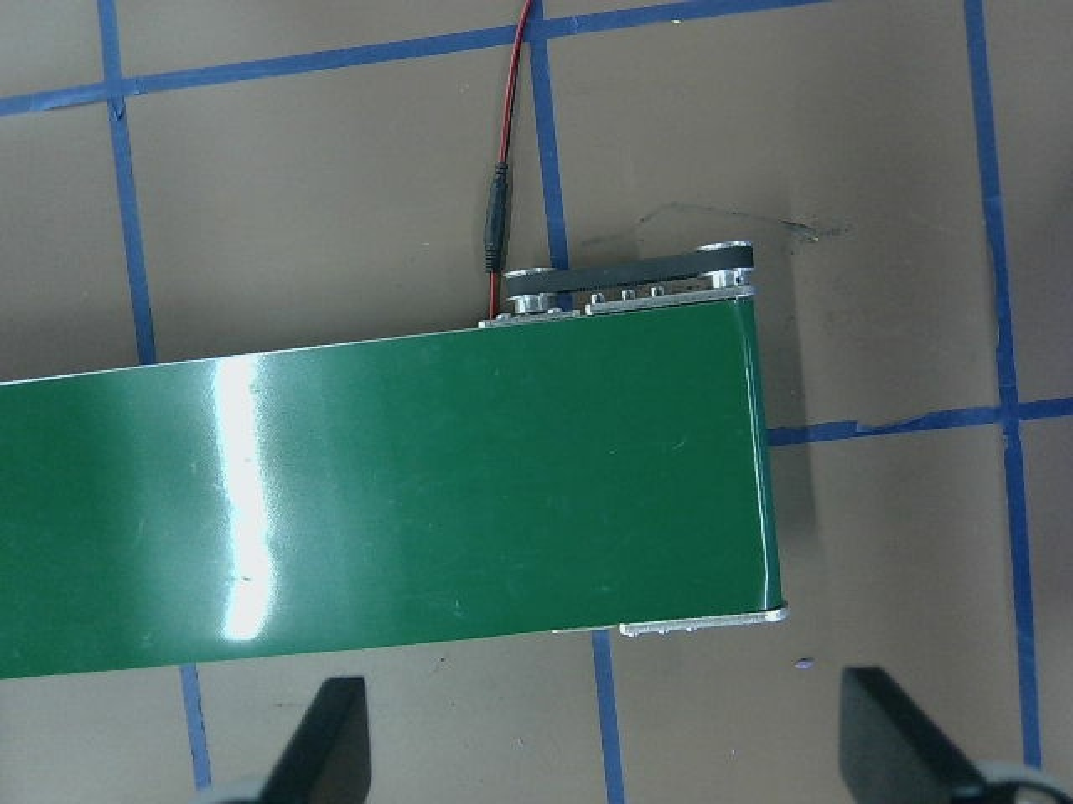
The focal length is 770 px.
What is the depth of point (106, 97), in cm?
44.3
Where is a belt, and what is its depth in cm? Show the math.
Location: (388, 505)
Opposite edges: (364, 342), (393, 646)
Apparent size = sqrt((393 - 364)**2 + (646 - 342)**2) = 305 px
Real size ~ 15.1 cm
Distance = focal length * real size / apparent size = 770 * 15.1 / 305 = 38.1 cm
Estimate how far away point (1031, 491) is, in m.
0.431
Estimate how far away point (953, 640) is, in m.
0.437
